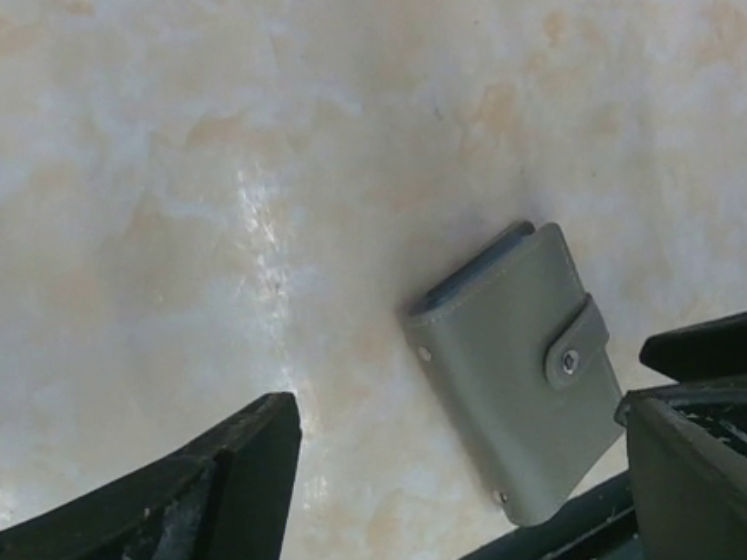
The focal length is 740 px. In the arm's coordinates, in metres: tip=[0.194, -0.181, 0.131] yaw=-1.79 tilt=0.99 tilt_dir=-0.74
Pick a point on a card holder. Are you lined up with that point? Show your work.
Card holder: pixel (502, 328)
Where the gripper would land if it went straight down: (240, 365)
Gap right in the picture: about 0.098 m
Gap up in the picture: about 0.009 m
Picture right, in the arm's axes = (cos(yaw), sin(yaw)) = (cos(-1.79), sin(-1.79)) = (-0.217, -0.976)
Picture up, in the arm's axes = (-sin(yaw), cos(yaw)) = (0.976, -0.217)
Move = gap right * picture right + gap up * picture up = 0.098 * (-0.217, -0.976) + 0.009 * (0.976, -0.217) = (-0.012, -0.098) m
Goal = tip + move = (0.194, -0.181) + (-0.012, -0.098) = (0.182, -0.279) m
Distance to move = sqrt((-0.012)^2 + (-0.098)^2) = 0.099 m
Lined up (within 0.02 m)? 0.099 >= 0.02, so no
